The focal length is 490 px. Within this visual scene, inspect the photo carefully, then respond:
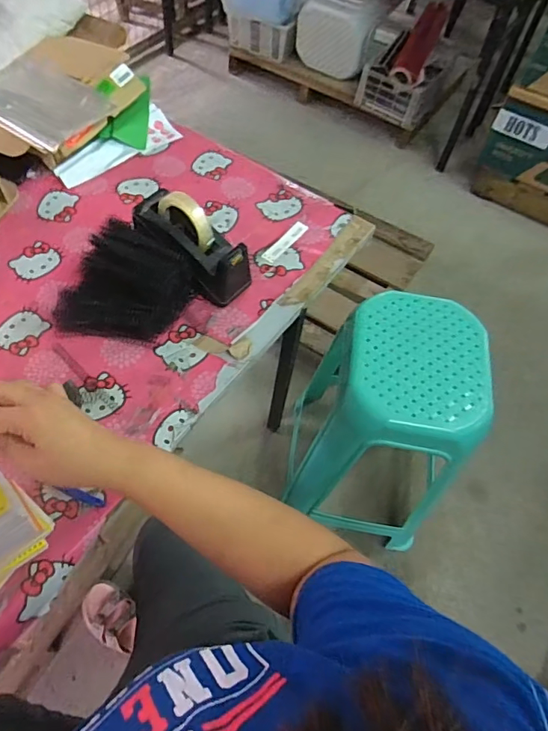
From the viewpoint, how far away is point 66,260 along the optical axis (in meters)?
0.820

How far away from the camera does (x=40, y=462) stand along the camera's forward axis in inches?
14.61

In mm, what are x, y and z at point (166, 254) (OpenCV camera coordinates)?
(-168, -164, 733)

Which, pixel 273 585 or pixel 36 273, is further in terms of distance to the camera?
pixel 36 273

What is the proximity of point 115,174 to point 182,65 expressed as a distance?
181.4 cm

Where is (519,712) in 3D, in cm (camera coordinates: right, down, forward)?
(10.0, 14.4, 20.3)

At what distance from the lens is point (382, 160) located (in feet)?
7.045

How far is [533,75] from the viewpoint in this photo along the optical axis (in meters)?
1.670

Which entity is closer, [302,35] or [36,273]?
[36,273]

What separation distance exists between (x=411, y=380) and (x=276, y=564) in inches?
23.00

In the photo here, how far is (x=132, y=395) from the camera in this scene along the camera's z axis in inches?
27.54

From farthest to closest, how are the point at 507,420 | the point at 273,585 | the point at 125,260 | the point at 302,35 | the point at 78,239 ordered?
the point at 302,35 > the point at 507,420 > the point at 78,239 > the point at 125,260 > the point at 273,585

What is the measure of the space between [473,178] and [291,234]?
151.5cm

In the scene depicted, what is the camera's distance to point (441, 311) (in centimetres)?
100.3

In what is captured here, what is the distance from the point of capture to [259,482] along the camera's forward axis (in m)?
1.394

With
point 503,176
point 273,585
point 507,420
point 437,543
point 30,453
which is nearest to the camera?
point 30,453

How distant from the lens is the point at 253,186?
0.955 meters

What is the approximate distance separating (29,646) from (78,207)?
0.921 m

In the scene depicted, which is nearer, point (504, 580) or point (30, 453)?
point (30, 453)

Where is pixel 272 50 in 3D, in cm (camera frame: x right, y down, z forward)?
(-2.6, -135.3, 220.2)

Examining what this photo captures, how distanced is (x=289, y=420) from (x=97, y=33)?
1.411 metres

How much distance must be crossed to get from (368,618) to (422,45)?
2.340 metres

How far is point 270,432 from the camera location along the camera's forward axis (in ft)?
4.724
